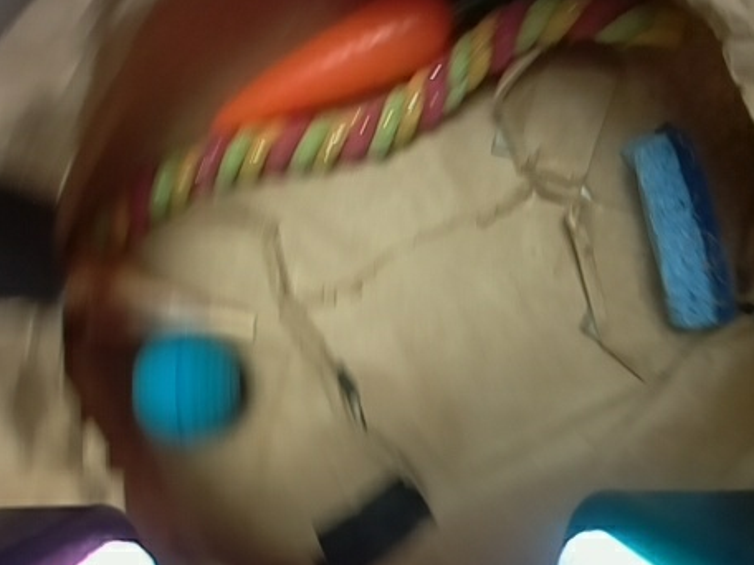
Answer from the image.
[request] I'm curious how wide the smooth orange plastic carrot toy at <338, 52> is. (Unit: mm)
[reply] Looks like 25mm.
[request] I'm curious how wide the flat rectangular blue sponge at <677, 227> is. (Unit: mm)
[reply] Looks like 21mm.
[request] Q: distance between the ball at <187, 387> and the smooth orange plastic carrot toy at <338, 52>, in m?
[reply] My estimate is 0.128m.
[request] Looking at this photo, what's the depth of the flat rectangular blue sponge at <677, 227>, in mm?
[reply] Approximately 174mm.
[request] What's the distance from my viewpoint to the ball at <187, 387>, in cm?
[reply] Somewhere near 19.0cm.
